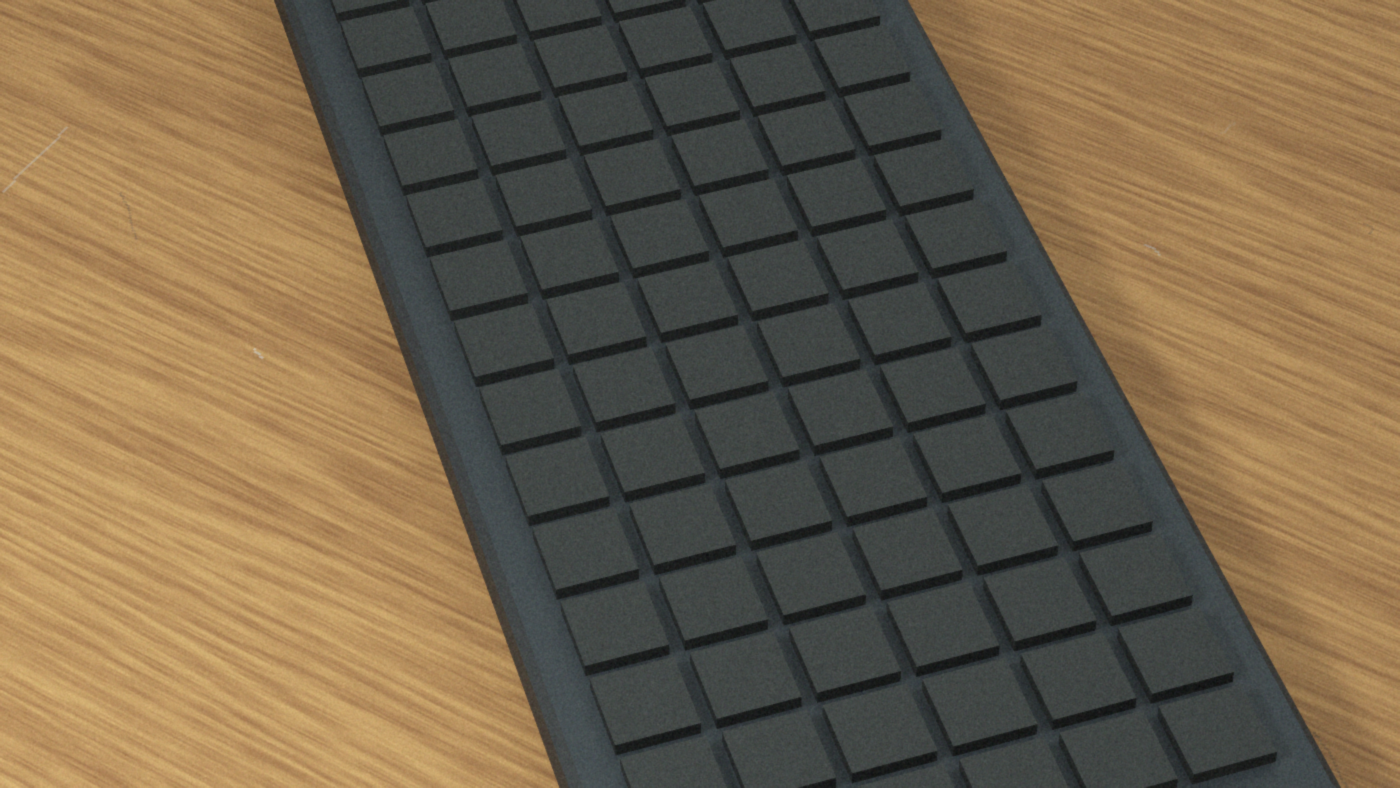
Q1. Measure the keyboard at pixel column 776, row 407 to the surface at column 899, row 733, straight line. Use cm. Just the number.
A1. 8.2

Q2. From this vantage point, how far off is the keyboard at pixel column 776, row 407, in cm? Just the number.
A2. 68.9

Q3. Could you work out the distance between the surface at column 996, row 349 and the surface at column 702, row 320, in cm? Just the number.
A3. 5.8

